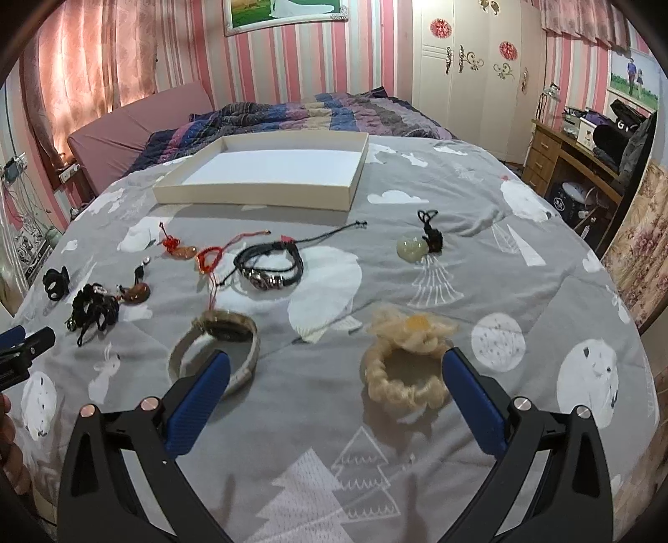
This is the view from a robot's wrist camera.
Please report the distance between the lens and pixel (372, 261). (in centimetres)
24.4 centimetres

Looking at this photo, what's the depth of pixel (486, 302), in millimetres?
205 millimetres

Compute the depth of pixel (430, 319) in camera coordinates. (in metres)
0.182 metres

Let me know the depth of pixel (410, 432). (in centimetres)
13.6 centimetres

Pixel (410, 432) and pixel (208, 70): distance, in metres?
3.444 metres

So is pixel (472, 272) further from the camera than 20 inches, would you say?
no

